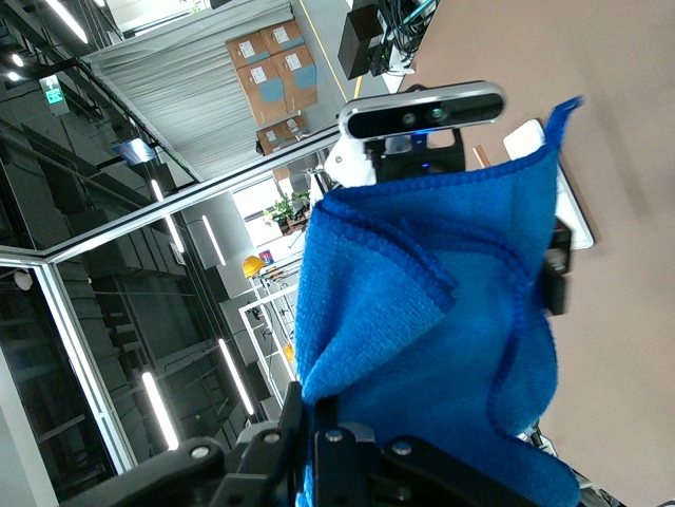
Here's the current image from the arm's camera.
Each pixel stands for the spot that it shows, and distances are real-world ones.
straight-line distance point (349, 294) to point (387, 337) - 0.02 meters
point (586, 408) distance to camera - 0.94 meters
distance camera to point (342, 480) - 0.09 meters
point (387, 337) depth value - 0.14 meters
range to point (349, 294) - 0.14 meters
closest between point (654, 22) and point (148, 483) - point (148, 483)
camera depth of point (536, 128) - 0.71 meters
